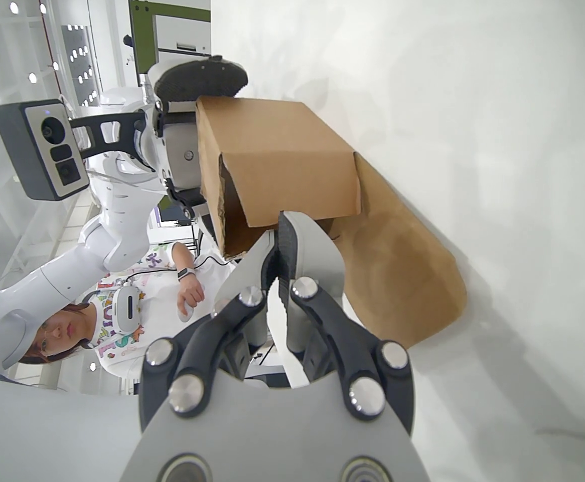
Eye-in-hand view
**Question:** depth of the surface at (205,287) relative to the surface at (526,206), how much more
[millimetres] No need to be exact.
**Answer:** Approx. 781 millimeters

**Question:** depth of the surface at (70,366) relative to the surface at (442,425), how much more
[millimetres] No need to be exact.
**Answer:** Approx. 3703 millimeters

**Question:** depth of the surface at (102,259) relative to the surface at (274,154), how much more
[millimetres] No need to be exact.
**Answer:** Approx. 341 millimeters

